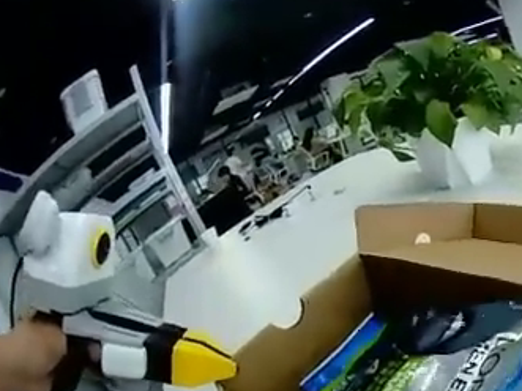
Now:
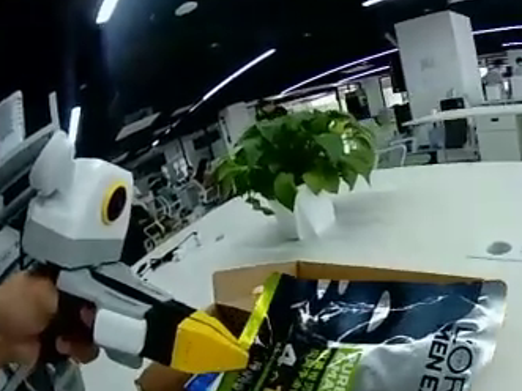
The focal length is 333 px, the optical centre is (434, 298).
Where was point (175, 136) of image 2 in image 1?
[278, 108]
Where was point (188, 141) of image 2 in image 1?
[291, 112]
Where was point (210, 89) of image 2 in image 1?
[309, 60]
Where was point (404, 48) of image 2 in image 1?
[508, 13]
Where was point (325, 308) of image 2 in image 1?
moved
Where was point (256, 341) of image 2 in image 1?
moved
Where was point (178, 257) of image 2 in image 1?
[289, 213]
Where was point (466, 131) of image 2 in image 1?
out of view
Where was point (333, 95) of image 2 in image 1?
hidden
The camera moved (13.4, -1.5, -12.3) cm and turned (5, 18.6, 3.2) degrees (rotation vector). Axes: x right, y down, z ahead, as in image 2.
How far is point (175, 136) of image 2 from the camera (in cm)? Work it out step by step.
In image 1: (278, 108)
Lens distortion: too large to triangulate
Depth by eye ≈ 441.4 cm
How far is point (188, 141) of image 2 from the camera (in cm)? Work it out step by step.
In image 1: (291, 112)
Lens distortion: too large to triangulate
Depth by eye ≈ 466.6 cm
